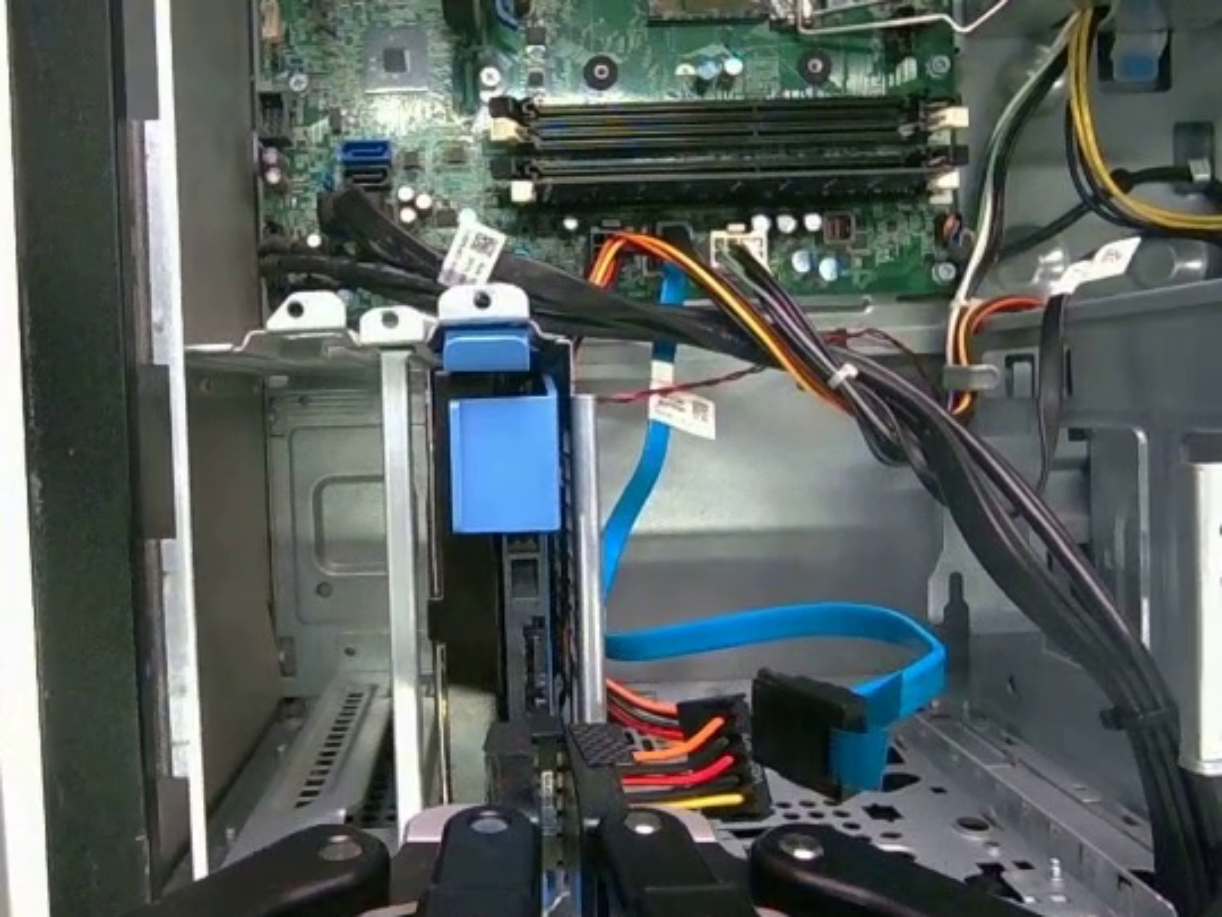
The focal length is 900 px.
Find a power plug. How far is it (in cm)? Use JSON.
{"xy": [680, 734], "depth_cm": 18.5}
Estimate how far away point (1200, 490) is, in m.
0.17
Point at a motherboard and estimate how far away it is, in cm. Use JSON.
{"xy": [680, 1], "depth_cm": 31.3}
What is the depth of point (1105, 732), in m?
0.26
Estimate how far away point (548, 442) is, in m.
0.18
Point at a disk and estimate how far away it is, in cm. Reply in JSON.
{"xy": [532, 623], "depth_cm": 18.2}
